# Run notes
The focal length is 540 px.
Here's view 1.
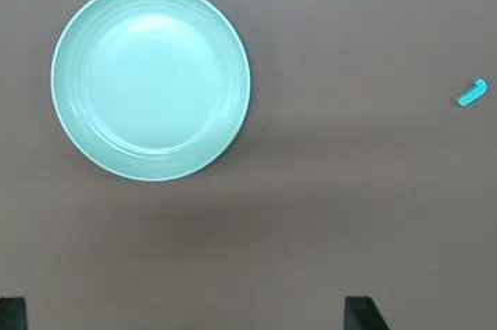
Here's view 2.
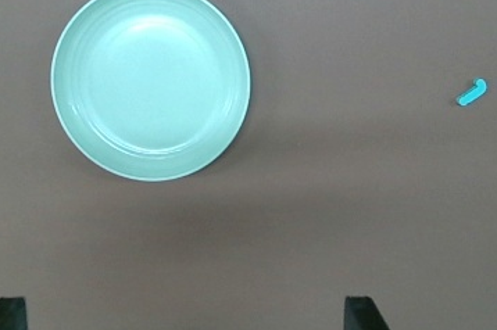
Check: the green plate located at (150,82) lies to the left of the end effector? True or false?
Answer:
true
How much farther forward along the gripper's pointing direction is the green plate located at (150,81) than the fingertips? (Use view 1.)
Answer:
around 15.3 inches
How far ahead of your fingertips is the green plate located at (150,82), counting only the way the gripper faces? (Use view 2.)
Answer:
around 15.3 inches
